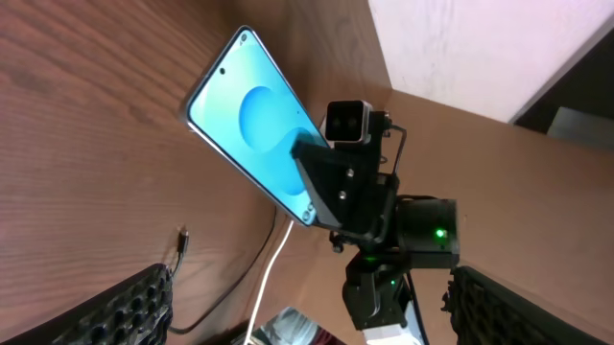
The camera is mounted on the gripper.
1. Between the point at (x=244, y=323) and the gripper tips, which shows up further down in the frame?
In the frame, the point at (x=244, y=323) appears further down.
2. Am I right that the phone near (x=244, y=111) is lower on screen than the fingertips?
No.
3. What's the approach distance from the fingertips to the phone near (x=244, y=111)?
0.104 m from the fingertips.
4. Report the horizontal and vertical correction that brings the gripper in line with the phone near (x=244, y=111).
Move 0.036 m left and 0.026 m up.
